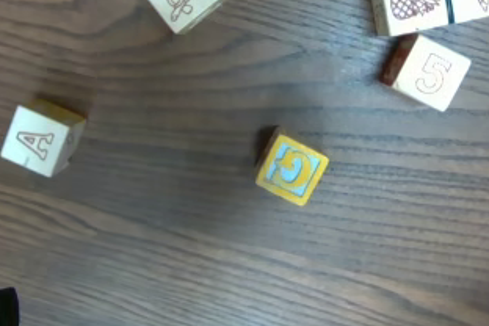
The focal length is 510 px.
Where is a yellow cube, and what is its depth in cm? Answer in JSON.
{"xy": [290, 165], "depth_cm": 26.5}
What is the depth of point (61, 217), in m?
0.305
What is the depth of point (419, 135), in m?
0.291
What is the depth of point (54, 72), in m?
0.290
